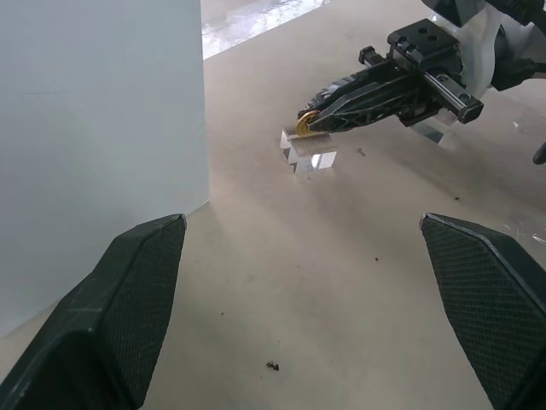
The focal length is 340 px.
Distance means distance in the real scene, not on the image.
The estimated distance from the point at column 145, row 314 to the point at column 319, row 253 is 13 centimeters.
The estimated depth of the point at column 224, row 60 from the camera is 31 centimeters.
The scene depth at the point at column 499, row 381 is 7 centimeters.
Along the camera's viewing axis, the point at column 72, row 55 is 10 centimeters out.
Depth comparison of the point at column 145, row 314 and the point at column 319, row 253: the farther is the point at column 319, row 253.
